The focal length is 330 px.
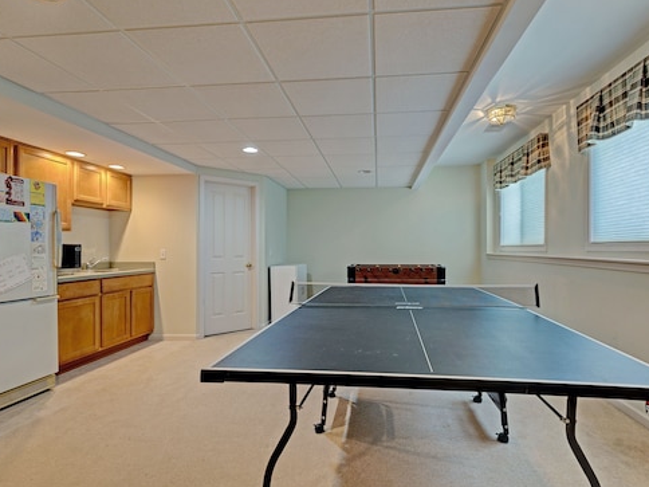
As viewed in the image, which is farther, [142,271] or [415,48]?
[142,271]

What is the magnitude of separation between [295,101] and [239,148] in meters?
1.30

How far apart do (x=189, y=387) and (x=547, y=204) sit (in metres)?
3.80

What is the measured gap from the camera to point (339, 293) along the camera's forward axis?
292 cm

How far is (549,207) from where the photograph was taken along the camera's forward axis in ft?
10.7

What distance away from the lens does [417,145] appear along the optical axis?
3.35m

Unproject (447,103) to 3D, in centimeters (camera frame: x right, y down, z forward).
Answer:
(90, -101, 238)

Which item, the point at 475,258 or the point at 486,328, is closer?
the point at 486,328

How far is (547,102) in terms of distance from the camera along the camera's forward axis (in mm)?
2869

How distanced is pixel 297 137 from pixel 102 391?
2711mm

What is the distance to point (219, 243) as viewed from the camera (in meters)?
4.55

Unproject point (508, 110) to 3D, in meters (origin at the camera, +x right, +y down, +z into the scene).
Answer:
(1.66, -1.19, 2.91)

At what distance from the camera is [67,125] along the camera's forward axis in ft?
8.77

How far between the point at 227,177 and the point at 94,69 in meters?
2.45

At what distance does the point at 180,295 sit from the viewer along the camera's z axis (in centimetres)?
432

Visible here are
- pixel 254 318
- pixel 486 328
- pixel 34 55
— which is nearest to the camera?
pixel 486 328

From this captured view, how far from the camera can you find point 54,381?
289cm

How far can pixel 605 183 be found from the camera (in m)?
2.48

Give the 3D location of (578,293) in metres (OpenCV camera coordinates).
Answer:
(2.18, 0.43, 2.71)

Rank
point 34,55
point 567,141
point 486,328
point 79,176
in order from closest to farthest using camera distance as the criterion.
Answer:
point 486,328
point 34,55
point 567,141
point 79,176

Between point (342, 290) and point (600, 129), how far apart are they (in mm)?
2381

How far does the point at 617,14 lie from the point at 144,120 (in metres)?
3.25
